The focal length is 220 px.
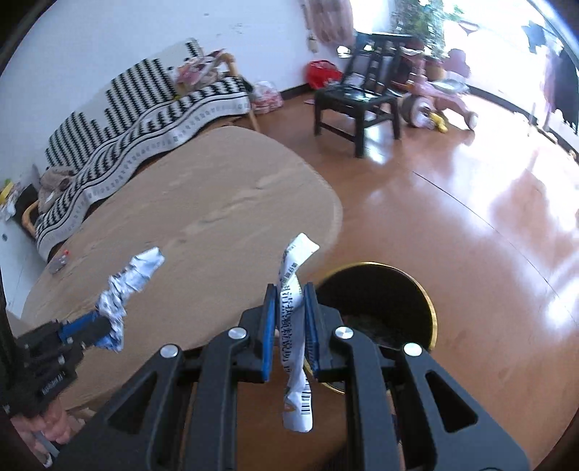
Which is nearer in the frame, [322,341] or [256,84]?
[322,341]

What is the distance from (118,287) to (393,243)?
0.759 meters

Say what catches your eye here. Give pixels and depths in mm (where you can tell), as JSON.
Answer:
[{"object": "barcode", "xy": [305, 400], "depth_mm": 98}, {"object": "small bottle", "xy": [59, 263]}]

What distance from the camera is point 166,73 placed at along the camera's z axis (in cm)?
108.5

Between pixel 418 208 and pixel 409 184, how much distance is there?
15.6cm

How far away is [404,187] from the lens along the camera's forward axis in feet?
2.824

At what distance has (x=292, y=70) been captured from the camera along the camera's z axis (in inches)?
69.59

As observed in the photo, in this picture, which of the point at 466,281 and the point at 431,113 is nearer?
the point at 466,281

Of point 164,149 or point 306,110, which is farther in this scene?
point 306,110

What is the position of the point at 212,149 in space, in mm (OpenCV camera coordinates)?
(-172, -196, 448)

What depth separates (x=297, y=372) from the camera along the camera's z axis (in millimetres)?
100

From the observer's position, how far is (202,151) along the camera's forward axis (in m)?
0.456

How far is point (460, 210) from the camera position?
0.721m

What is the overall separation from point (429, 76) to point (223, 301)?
2076mm

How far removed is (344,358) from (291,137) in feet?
4.730

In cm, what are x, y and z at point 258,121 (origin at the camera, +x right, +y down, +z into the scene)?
(-26.5, -96.7, 167.6)

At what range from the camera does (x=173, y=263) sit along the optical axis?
26.1 centimetres

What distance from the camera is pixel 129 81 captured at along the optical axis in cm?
97.6
